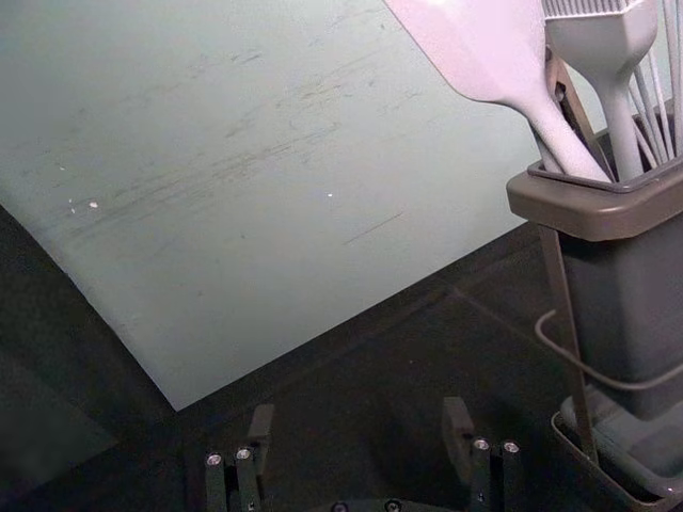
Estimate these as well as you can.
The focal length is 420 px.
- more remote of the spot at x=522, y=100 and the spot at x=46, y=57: the spot at x=46, y=57
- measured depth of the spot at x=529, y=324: 34.5 centimeters
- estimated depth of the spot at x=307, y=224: 70.5 centimeters
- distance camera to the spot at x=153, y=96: 57.7 centimeters
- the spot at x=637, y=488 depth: 21.9 centimeters
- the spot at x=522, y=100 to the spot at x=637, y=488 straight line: 20.9 centimeters
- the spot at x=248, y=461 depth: 15.5 centimeters
